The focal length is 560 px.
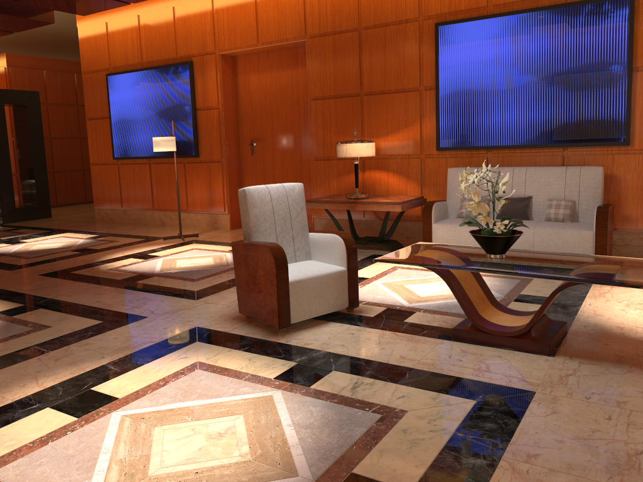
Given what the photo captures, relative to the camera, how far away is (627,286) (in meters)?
2.80

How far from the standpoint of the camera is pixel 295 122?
8.06 metres

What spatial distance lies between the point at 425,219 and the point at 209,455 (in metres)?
4.16

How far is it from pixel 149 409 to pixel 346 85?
528cm

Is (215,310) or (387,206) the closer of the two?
(215,310)

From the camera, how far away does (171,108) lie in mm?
8750

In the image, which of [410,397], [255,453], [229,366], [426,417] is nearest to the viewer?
[255,453]

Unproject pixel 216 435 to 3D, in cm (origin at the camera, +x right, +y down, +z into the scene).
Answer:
(-46, 95, 244)

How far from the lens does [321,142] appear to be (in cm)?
744

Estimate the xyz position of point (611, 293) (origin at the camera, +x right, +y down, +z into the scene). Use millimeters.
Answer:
(2290, 590, 4396)

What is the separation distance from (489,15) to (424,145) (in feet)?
5.22

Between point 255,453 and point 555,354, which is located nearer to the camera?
point 255,453

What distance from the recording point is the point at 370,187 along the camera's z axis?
23.4ft

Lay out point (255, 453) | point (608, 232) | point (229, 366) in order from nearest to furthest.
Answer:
point (255, 453)
point (229, 366)
point (608, 232)

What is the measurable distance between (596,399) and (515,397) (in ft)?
1.21

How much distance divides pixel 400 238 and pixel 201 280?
9.14 feet

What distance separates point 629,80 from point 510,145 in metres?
1.28

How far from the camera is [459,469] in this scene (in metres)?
2.12

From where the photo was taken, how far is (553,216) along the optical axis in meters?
5.53

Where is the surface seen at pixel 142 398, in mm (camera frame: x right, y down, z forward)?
(-909, 917, 2831)

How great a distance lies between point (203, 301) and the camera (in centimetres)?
460

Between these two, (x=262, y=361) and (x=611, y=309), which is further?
(x=611, y=309)

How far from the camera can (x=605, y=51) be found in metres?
5.50
